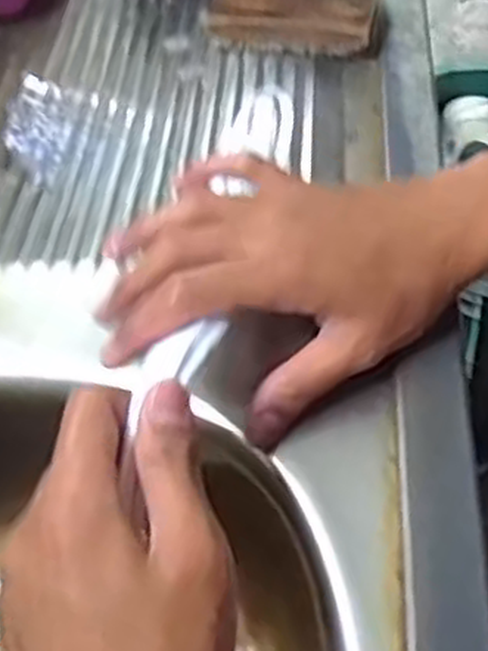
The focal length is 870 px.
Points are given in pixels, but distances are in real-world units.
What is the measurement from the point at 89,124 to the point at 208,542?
294 mm

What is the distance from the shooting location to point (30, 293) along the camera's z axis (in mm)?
451

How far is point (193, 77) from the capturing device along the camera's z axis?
0.54m

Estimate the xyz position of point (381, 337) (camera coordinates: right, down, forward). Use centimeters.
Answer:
(5.9, 0.4, 38.3)

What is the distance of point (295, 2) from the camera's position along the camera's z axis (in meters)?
0.52

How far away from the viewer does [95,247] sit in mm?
461

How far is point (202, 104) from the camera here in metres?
0.53

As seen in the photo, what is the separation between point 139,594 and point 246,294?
12.8 centimetres

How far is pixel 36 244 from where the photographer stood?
46.3 centimetres

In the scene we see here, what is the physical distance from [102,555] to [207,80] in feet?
1.08

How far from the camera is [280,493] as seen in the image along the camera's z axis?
39.9 cm

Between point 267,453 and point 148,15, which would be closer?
point 267,453

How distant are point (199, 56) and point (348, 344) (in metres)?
0.25

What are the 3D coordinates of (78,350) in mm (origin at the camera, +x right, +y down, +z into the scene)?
(-79, 10, 439)

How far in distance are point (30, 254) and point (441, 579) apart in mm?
252

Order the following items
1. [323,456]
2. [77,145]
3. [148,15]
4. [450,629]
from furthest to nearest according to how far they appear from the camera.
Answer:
[148,15]
[77,145]
[323,456]
[450,629]

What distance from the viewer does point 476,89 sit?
105.9 centimetres

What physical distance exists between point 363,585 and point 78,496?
0.413 ft

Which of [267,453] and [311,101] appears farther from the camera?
[311,101]

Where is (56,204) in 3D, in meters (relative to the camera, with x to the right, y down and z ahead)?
(-0.101, -0.066, 0.476)

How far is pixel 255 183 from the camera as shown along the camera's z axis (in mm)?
419

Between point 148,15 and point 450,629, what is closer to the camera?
point 450,629

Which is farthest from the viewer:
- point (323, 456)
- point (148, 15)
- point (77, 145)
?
point (148, 15)
